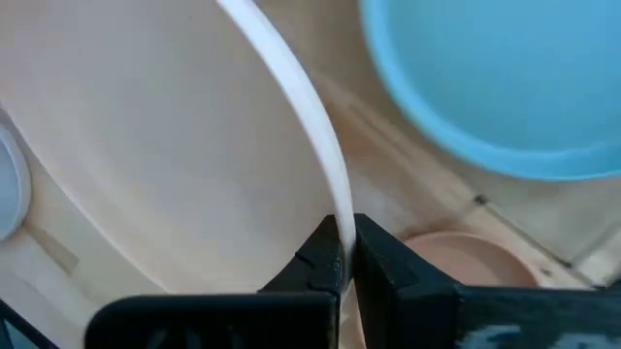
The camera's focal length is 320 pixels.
the depth at the pale teal plate @ x=496, y=78? Roughly is fine.
Answer: Roughly 12 in
how far between the pale teal plate @ x=496, y=78 and the spot at pixel x=189, y=63
Roughly is fine.
Answer: Roughly 11 in
Let me check the distance from the spot at pixel x=454, y=226 to the spot at pixel x=129, y=215. Roughly is fine.
Answer: Roughly 12 in
depth of the spot at pixel x=185, y=92
Roughly is fine.
Answer: Roughly 5 in
Distance of the spot at pixel x=454, y=226 from camera < 9 in? Answer yes or no.
Answer: No
